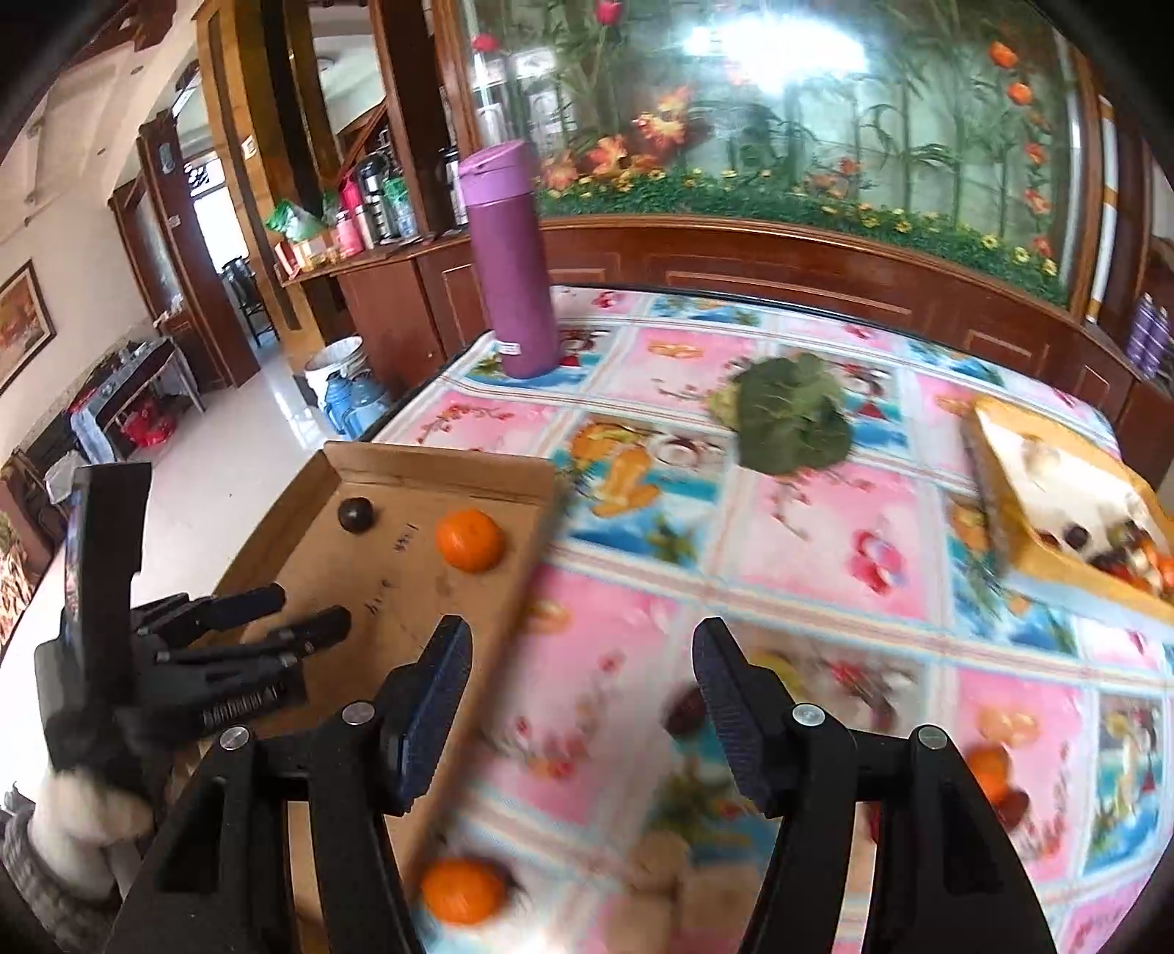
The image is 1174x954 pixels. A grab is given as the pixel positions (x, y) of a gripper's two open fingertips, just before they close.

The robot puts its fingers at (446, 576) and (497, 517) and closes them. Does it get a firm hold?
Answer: Yes

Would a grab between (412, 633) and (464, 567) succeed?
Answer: No

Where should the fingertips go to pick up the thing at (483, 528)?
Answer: [[430, 569], [516, 522]]

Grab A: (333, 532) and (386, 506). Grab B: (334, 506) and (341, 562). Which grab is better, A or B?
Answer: A

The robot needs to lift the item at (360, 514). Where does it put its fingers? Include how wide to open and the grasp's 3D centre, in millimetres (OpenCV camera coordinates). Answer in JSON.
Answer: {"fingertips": [[358, 491], [358, 553]], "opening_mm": 66, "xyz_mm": [-160, 10, 296]}

